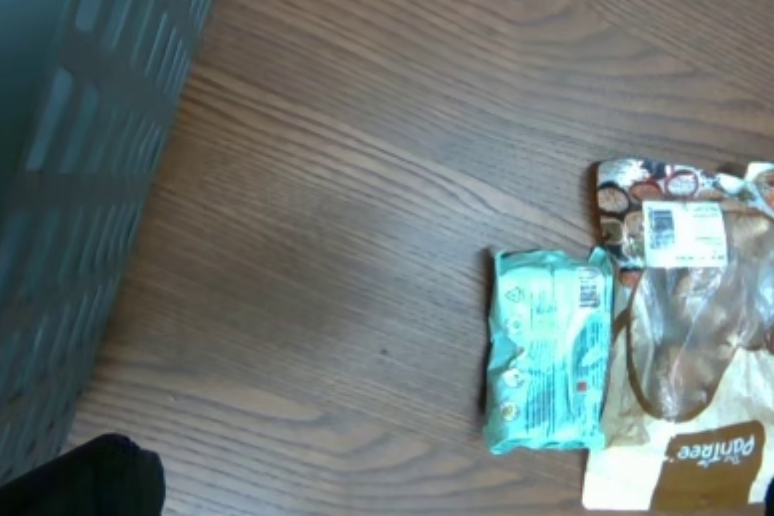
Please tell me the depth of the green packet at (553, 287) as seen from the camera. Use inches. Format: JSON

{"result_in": 15.0}

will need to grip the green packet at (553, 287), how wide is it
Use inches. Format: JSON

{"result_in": 2.7}

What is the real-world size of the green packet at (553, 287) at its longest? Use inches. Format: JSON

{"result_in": 4.5}

